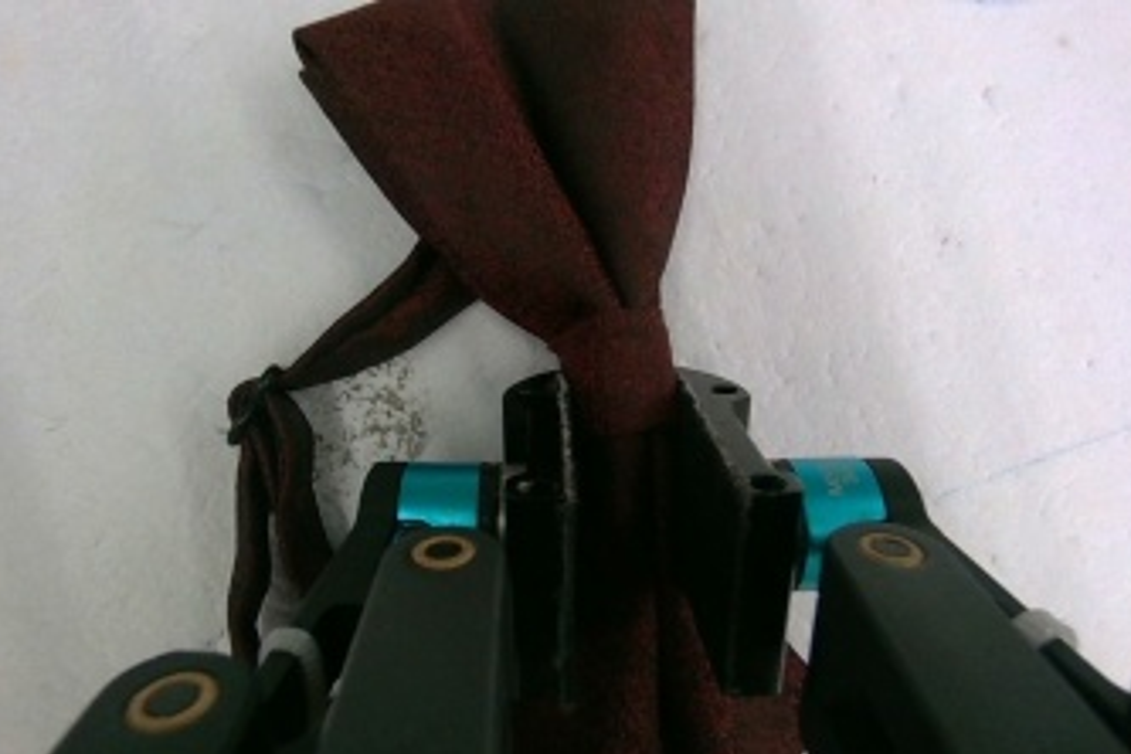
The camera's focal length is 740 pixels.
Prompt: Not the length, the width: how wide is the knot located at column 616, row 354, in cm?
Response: approx. 1.3 centimeters

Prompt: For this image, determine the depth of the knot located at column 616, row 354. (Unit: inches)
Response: approx. 3.5 inches

